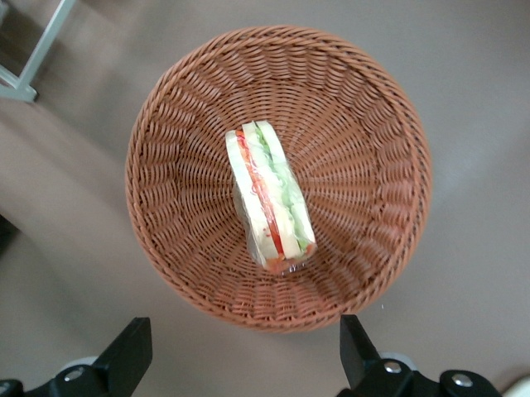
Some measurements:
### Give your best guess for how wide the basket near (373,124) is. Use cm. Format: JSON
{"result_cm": 29.1}

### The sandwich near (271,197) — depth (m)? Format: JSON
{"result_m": 0.265}

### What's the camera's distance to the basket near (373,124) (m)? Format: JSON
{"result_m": 0.320}

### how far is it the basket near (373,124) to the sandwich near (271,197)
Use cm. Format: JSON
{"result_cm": 13.8}

